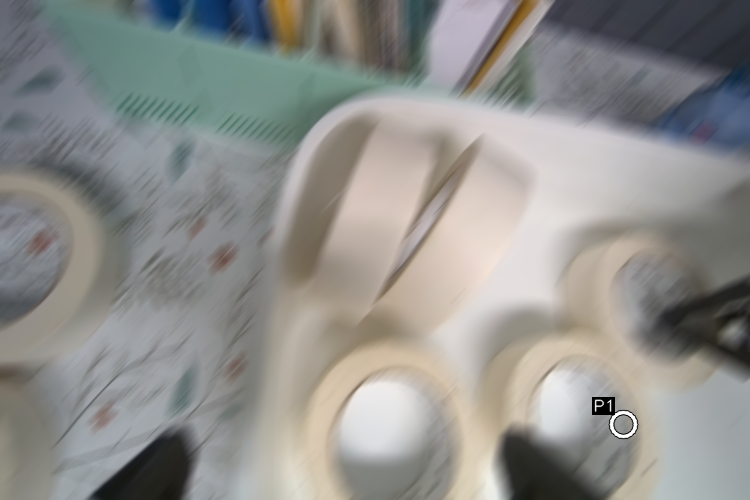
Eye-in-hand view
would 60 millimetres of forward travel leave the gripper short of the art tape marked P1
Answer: yes
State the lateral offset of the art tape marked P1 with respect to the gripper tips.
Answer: right: 204 millimetres
